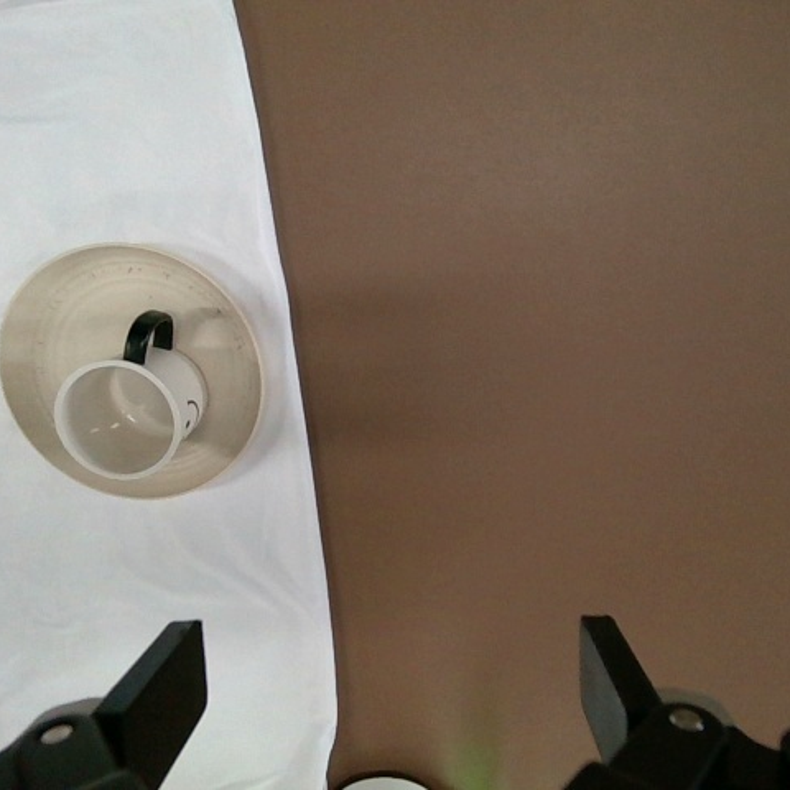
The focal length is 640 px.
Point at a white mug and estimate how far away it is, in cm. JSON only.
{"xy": [125, 412], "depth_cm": 57.4}
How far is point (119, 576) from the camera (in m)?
0.62
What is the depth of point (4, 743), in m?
0.68
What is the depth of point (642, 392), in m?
0.58
